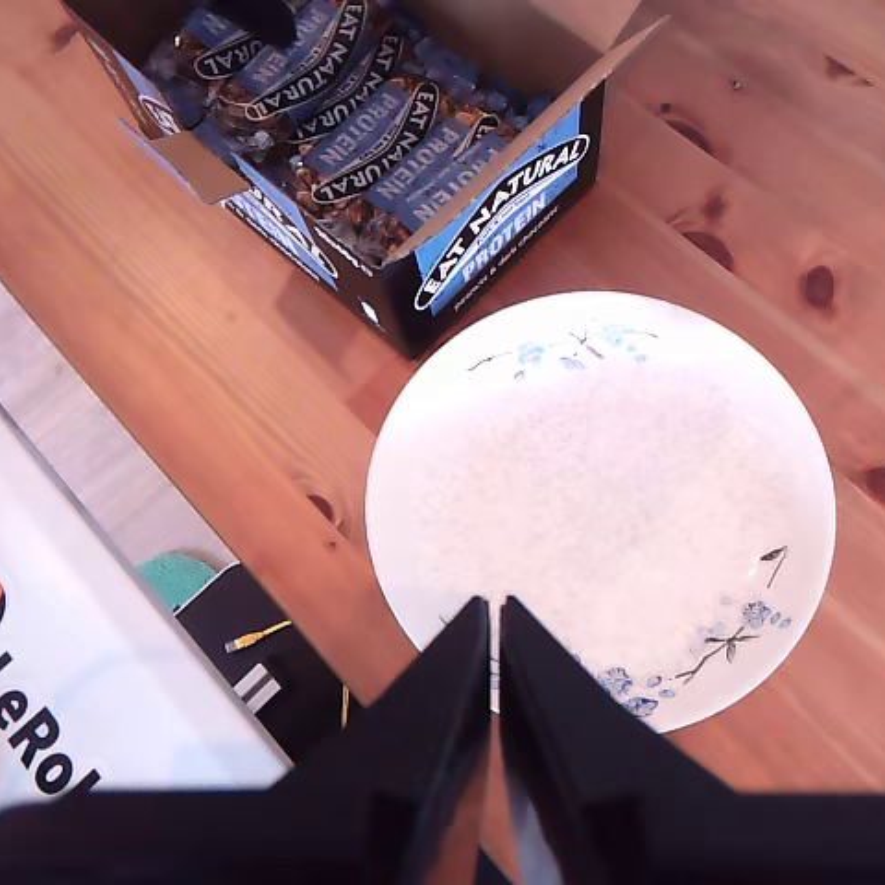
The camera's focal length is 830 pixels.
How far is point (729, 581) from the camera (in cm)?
35.8
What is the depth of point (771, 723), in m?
0.35
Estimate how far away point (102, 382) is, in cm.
43.1
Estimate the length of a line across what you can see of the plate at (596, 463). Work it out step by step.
True size ≈ 19.3 cm
Opposite edges: (385, 422), (828, 573)
Apparent size = √((828 - 385)² + (573 - 422)²) = 468 px
